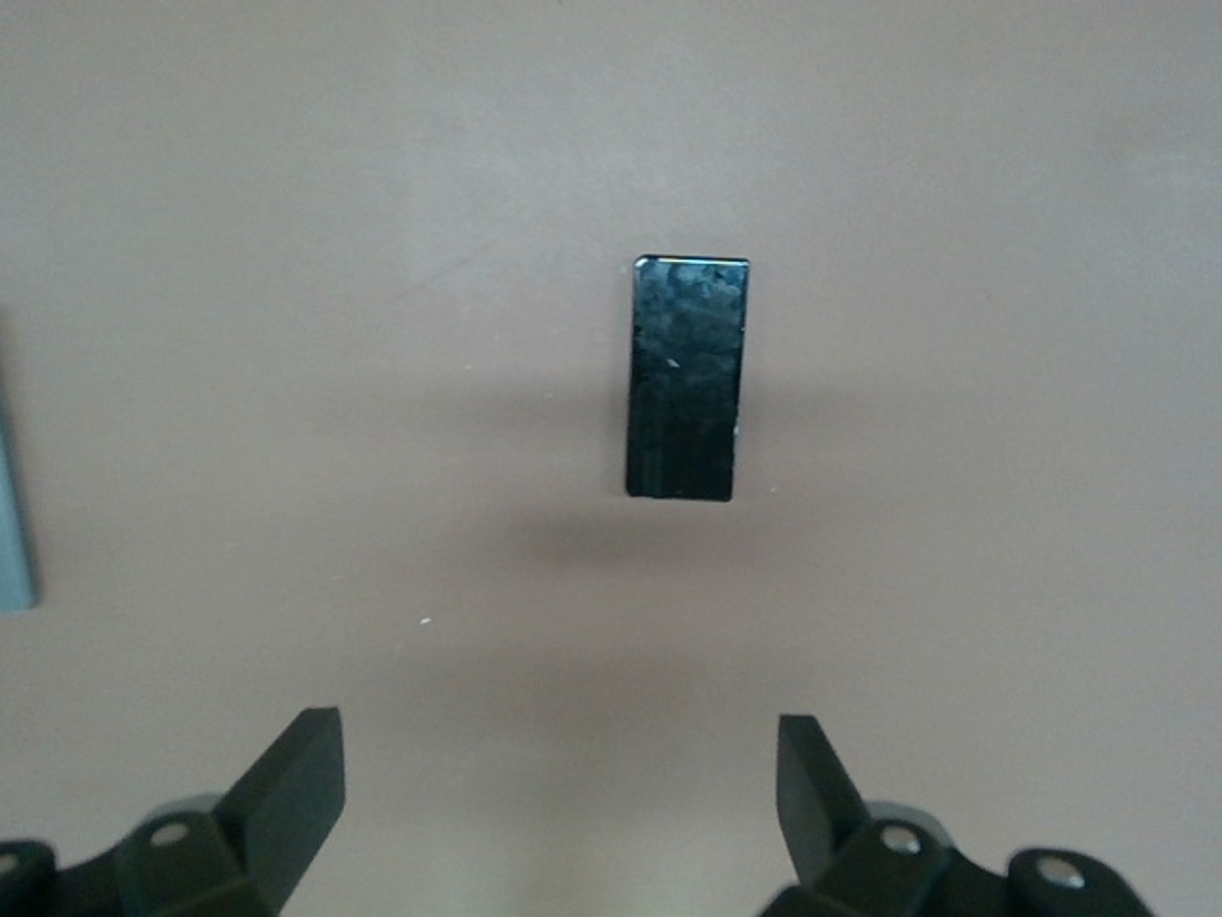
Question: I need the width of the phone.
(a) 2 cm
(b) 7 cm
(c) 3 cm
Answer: (b)

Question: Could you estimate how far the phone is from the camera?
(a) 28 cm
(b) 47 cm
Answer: (b)

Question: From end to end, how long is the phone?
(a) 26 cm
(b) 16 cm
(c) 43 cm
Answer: (b)

